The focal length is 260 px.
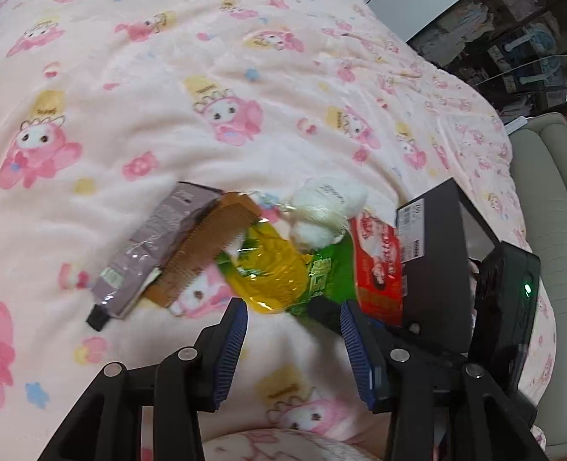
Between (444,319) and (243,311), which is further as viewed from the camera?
(444,319)

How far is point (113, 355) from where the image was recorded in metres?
0.136

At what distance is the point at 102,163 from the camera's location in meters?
0.171

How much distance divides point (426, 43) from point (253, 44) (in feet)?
5.606

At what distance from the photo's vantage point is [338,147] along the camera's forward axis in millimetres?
329

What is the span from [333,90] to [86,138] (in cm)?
35.2

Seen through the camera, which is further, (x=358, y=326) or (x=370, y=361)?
(x=358, y=326)

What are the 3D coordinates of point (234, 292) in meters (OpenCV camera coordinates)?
(-0.039, 0.048, 0.200)

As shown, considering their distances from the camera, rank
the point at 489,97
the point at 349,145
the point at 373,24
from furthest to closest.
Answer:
1. the point at 489,97
2. the point at 373,24
3. the point at 349,145

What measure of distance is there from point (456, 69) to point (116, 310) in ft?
7.059

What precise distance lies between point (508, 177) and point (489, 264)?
3.135 ft

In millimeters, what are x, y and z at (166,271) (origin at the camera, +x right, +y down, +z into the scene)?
(-88, 30, 181)

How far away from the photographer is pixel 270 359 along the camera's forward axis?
0.182 meters

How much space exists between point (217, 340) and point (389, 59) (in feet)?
2.631

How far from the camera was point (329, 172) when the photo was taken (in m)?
0.308

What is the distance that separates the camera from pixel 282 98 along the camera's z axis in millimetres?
308

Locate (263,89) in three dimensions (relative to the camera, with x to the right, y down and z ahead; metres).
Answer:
(-0.026, -0.177, 0.296)

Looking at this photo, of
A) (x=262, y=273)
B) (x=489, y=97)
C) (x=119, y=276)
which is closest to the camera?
(x=119, y=276)

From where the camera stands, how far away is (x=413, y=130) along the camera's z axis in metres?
0.486

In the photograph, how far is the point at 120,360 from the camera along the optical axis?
13.7cm

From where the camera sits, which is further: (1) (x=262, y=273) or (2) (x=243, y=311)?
(1) (x=262, y=273)

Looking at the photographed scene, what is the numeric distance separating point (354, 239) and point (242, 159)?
0.144m

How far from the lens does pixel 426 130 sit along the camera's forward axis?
0.530 metres
